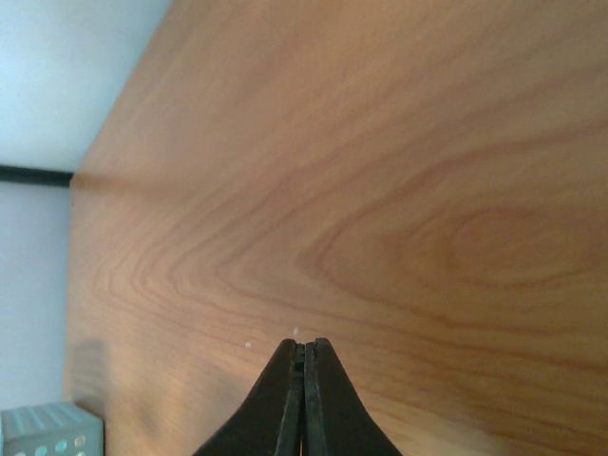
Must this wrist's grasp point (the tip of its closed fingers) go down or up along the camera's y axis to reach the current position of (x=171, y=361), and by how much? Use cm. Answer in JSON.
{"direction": "down", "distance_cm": 5.4}

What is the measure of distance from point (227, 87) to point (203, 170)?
46 millimetres

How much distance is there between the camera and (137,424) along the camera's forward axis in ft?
0.96

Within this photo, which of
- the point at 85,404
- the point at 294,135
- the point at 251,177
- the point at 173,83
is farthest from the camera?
the point at 85,404

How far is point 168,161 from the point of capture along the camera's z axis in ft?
0.83

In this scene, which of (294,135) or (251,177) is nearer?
(294,135)

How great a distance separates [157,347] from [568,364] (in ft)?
0.83

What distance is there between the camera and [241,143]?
6.72 inches

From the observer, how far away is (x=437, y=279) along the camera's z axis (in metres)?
0.09

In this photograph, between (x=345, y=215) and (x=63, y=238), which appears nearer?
(x=345, y=215)

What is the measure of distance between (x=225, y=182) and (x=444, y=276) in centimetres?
12.3

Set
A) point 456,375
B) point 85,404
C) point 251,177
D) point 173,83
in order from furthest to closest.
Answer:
point 85,404 → point 173,83 → point 251,177 → point 456,375

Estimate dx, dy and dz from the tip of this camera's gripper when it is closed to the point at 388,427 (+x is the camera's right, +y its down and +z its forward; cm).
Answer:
(2.1, 2.1, 0.3)

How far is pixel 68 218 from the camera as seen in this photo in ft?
2.55

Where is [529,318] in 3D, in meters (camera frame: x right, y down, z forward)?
(0.045, 0.018, 0.073)

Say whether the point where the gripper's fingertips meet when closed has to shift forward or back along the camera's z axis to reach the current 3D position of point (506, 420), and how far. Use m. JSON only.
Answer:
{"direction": "back", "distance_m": 0.020}

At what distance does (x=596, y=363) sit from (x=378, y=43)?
9.3cm

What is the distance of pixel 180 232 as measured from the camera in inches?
9.06

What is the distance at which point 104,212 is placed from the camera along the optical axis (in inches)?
17.17

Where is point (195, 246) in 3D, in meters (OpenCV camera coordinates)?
(-0.061, 0.012, 0.210)

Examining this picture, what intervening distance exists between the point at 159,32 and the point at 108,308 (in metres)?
0.28

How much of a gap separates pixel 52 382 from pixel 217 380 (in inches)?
29.36

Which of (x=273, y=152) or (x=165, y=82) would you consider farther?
(x=165, y=82)

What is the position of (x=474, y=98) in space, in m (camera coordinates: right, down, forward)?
(0.039, -0.029, 0.083)

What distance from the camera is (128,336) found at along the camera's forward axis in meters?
0.32

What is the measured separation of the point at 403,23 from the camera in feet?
0.33

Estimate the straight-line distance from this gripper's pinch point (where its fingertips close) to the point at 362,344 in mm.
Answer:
19
